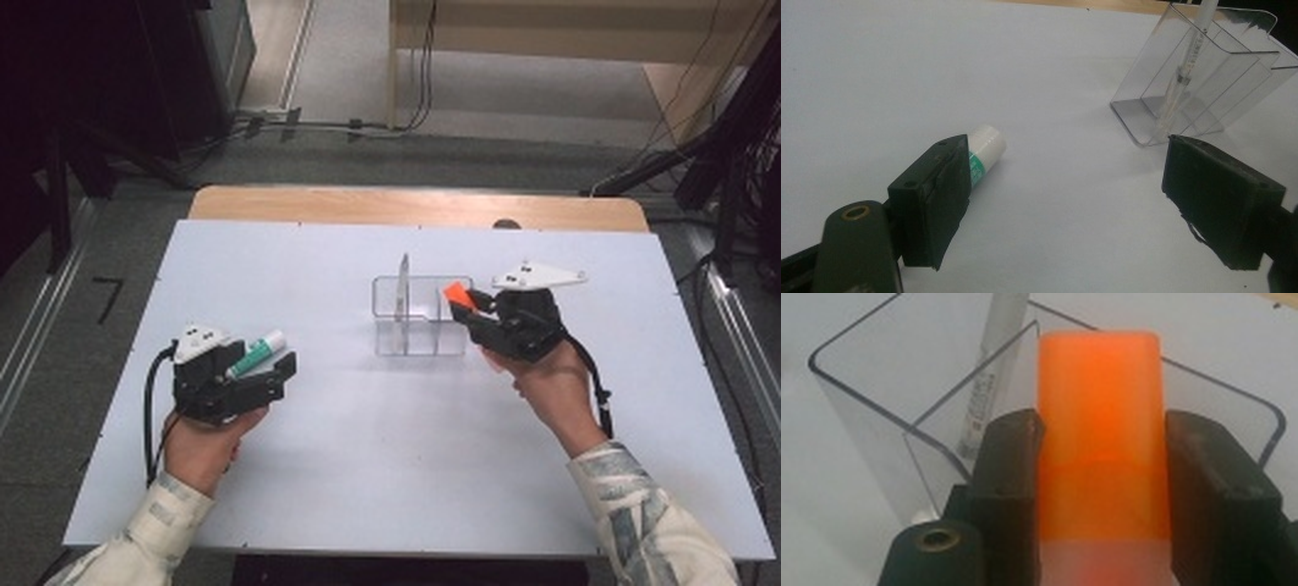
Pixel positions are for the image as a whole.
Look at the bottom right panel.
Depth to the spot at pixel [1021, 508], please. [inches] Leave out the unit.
2.9
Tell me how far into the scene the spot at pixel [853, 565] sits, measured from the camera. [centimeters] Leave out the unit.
23.1
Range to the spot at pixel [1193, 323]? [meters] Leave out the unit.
0.317
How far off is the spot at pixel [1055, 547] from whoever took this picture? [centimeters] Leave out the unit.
8.8
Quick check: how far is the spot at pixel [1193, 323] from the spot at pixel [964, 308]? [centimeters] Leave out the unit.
17.2
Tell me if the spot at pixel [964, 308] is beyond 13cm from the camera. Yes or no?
Yes.
